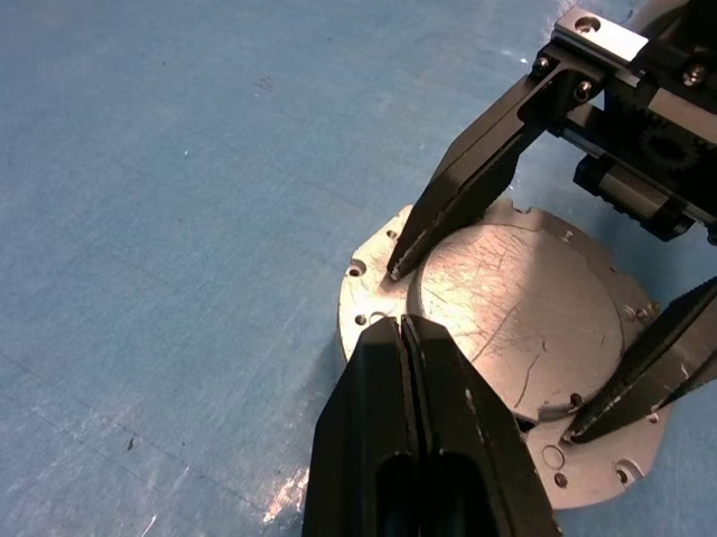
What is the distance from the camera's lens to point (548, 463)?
0.328 feet

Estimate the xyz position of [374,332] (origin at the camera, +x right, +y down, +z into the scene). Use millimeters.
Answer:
(3, 12, 92)

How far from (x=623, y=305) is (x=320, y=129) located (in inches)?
5.75

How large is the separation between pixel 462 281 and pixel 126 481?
109 millimetres

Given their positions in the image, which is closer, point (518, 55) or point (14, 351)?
point (14, 351)

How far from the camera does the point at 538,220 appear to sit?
0.13 metres

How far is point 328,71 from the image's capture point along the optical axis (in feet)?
0.75

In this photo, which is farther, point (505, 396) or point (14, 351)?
point (14, 351)

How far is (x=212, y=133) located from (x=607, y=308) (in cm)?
16.9

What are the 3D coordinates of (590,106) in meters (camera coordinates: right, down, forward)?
(0.068, -0.049, 0.127)

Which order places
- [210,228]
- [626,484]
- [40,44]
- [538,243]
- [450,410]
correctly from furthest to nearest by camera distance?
[40,44] → [210,228] → [538,243] → [626,484] → [450,410]

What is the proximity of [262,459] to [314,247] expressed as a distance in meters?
0.08

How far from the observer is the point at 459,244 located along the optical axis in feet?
0.41

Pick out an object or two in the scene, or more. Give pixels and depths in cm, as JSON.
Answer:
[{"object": "motor housing", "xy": [364, 303], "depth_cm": 12.1}]

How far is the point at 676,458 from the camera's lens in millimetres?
144

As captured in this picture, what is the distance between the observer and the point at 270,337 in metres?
0.15

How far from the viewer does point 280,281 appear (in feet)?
0.53

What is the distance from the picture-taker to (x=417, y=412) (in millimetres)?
69
